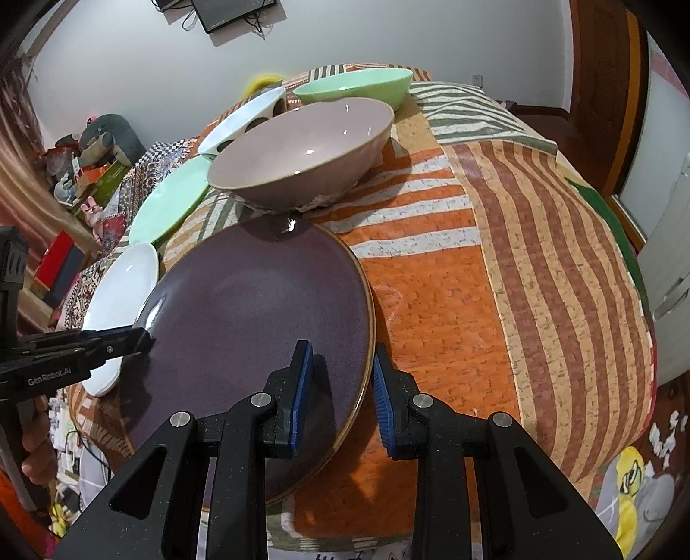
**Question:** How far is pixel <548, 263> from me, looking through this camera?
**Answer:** 13 centimetres.

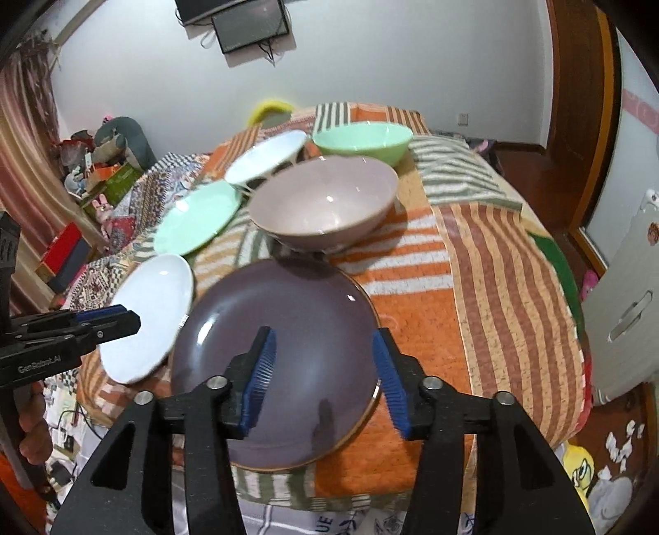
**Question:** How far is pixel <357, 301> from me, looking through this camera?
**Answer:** 20 centimetres.

